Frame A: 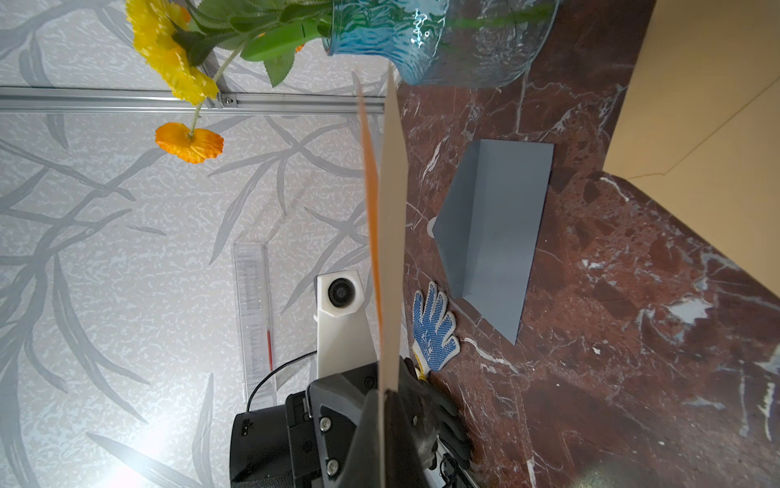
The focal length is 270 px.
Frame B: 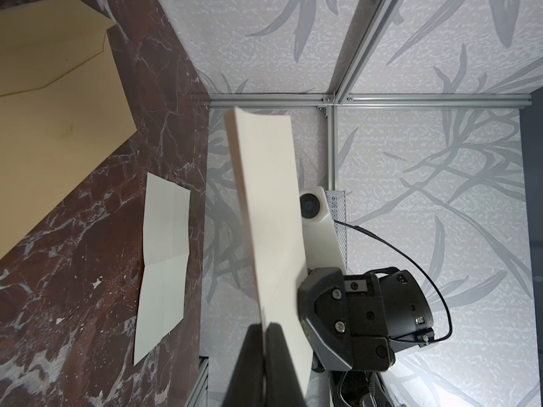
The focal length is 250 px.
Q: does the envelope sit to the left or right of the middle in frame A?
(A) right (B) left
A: (A) right
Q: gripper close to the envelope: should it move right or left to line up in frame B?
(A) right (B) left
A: (B) left
